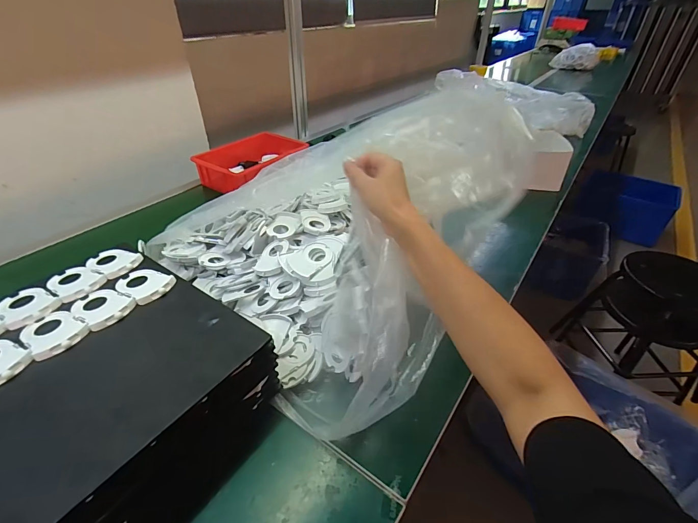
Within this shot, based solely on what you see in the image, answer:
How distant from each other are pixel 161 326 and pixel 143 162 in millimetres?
974

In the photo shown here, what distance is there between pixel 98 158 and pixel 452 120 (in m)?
1.110

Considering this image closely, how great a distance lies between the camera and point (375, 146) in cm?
59.9

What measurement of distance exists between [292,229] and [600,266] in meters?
1.432

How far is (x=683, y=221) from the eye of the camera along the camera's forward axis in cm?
180.1

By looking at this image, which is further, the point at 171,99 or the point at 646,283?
the point at 171,99

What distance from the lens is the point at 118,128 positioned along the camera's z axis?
3.666 feet

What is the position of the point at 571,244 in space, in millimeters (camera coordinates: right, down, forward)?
(1124, -86, 1761)

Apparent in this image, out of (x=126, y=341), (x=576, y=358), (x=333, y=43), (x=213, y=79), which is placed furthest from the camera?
(x=333, y=43)

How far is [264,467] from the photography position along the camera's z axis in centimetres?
42.2

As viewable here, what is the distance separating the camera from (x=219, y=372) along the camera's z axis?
0.392 meters

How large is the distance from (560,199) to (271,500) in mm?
911

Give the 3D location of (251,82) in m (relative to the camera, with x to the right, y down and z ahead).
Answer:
(-0.462, -0.845, 1.653)

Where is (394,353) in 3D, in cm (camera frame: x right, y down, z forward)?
(5.1, 10.3, 38.9)

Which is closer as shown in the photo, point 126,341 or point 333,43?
point 126,341

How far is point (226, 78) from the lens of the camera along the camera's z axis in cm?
161.2

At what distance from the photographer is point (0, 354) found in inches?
15.73

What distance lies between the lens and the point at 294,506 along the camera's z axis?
15.33 inches

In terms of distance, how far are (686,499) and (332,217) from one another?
1183 mm

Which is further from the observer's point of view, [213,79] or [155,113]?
[213,79]

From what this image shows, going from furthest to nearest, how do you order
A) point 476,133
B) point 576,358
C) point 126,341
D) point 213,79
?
point 213,79
point 576,358
point 476,133
point 126,341

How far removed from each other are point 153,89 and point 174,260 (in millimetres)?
801

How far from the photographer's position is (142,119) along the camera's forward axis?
114.8cm
